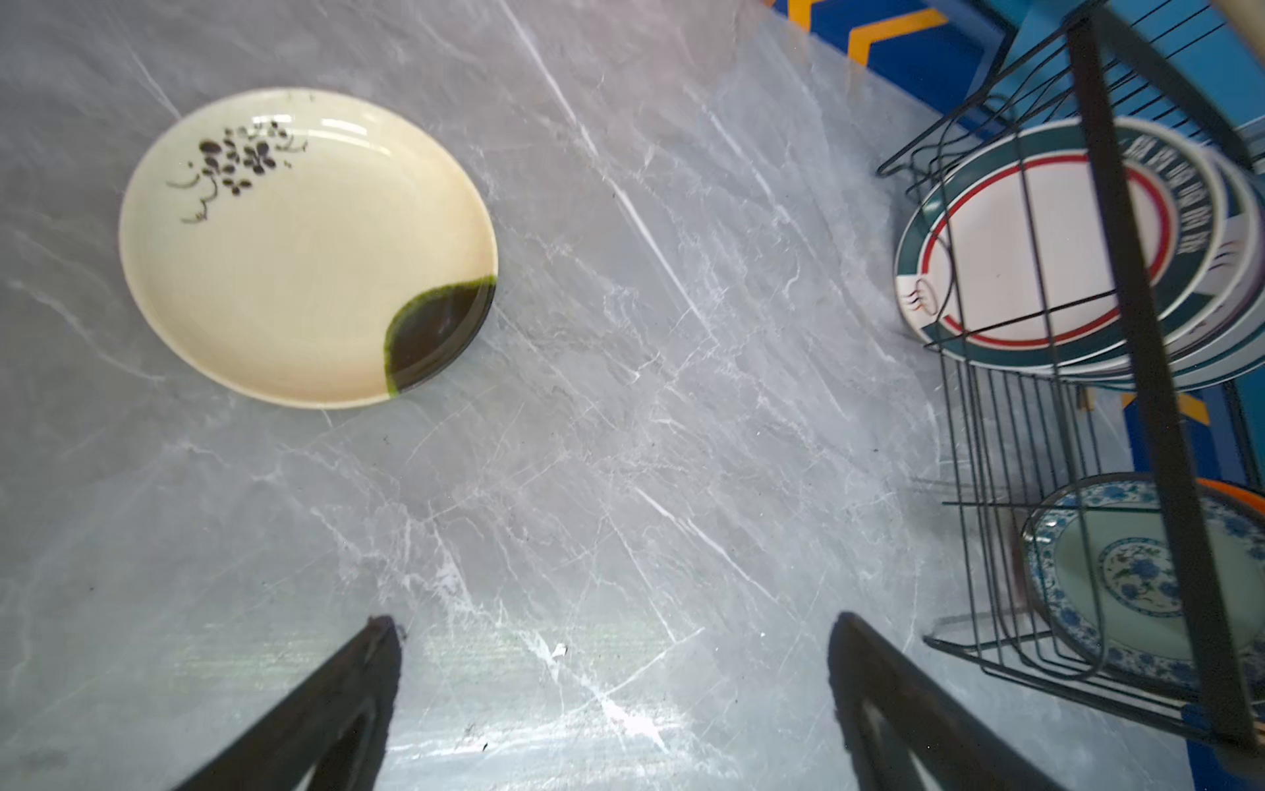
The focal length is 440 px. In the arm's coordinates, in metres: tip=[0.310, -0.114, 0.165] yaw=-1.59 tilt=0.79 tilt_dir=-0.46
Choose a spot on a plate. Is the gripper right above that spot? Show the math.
Plate: at (309, 240)
Going straight down, the gripper lands at: (492, 560)
Offset right in the picture ≈ -0.099 m
Offset up in the picture ≈ 0.147 m
Picture right, in the arm's axes = (cos(yaw), sin(yaw)) = (cos(-1.59), sin(-1.59)) = (-0.019, -1.000)
Picture up, in the arm's axes = (-sin(yaw), cos(yaw)) = (1.000, -0.019)
Move = offset right * picture right + offset up * picture up = -0.099 * (-0.019, -1.000) + 0.147 * (1.000, -0.019) = (0.149, 0.096) m
New position = tip + move = (0.310, -0.114) + (0.149, 0.096) = (0.459, -0.018) m
Length of the move = sqrt(0.149^2 + 0.096^2) = 0.177 m
Lined up (within 0.02 m)? 0.177 >= 0.02, so no
